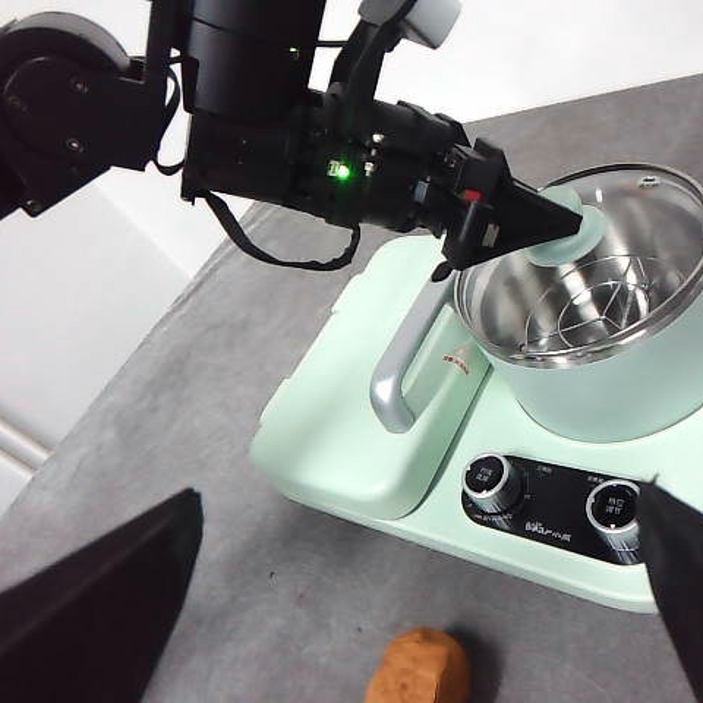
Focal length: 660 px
**Question:** Are the jaws nearer the lid near (643,221) or the steamer near (627,366)? Reply in plain English.
**Answer:** Comparing distances from the fingertips to the lid near (643,221) and to the steamer near (627,366), the shorter one belongs to the steamer.

